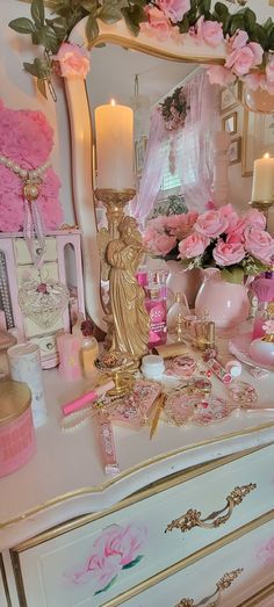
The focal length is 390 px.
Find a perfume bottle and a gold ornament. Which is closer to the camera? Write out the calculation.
Perfume bottle: pixel (156, 315), depth ≈ 78.7 cm
Gold ornament: pixel (127, 291), depth ≈ 69.2 cm
Comparison: 69.2 < 78.7
Closer: gold ornament
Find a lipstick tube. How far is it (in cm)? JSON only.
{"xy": [107, 445], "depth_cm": 53.6}
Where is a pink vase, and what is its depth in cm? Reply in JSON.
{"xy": [222, 301], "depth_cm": 86.9}
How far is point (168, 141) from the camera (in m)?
0.835
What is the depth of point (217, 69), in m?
0.815
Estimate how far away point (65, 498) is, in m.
0.465
